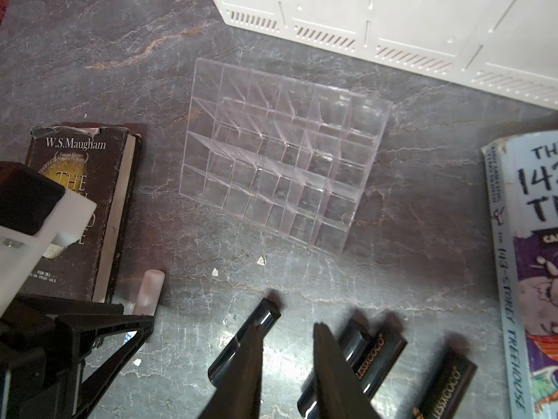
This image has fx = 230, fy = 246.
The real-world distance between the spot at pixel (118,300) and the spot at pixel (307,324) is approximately 20 centimetres.
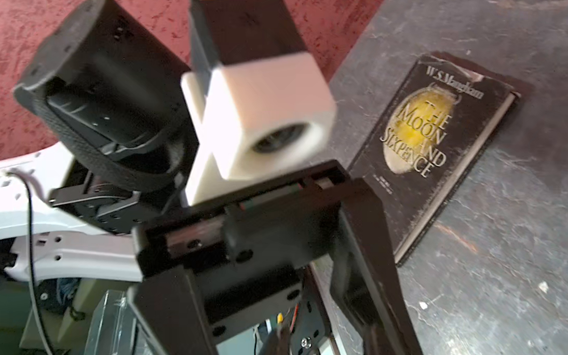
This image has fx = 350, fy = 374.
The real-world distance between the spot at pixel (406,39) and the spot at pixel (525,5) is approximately 17 centimetres.
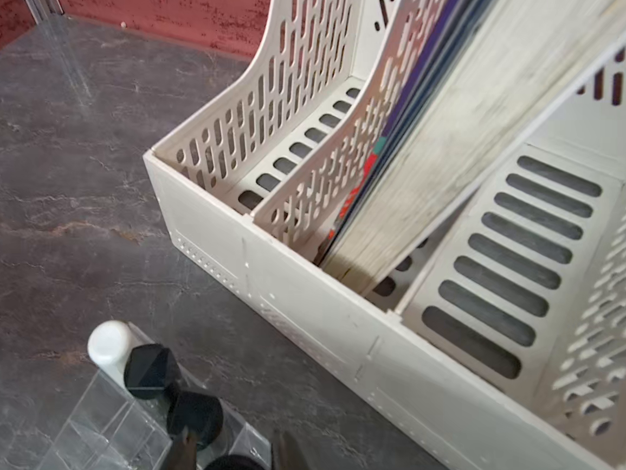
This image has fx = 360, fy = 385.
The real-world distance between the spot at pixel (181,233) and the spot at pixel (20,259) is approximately 14 centimetres.
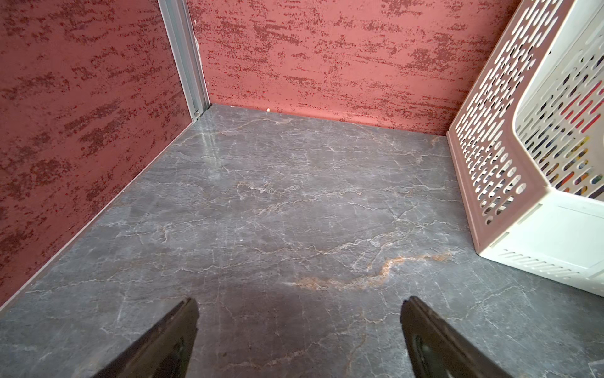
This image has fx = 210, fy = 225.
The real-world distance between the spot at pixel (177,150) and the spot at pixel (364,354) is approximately 32 centimetres.
